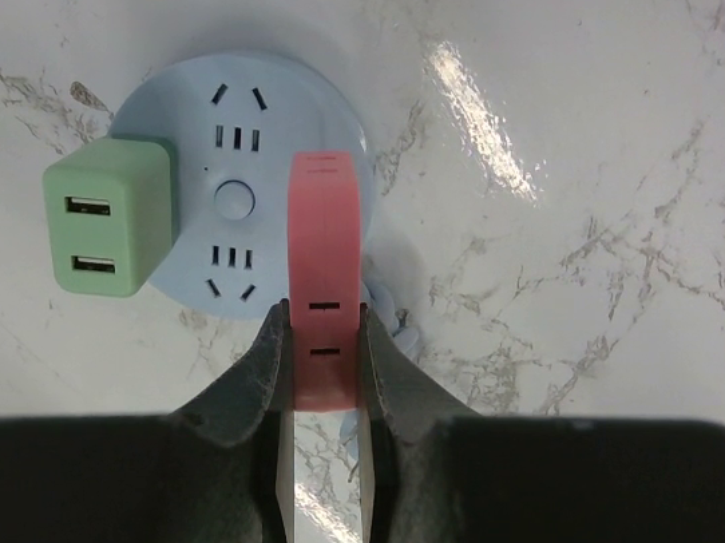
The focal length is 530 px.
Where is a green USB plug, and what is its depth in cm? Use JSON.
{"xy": [107, 191], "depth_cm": 14.3}
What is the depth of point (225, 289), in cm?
20.3
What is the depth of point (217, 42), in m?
0.195
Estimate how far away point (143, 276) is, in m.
0.163
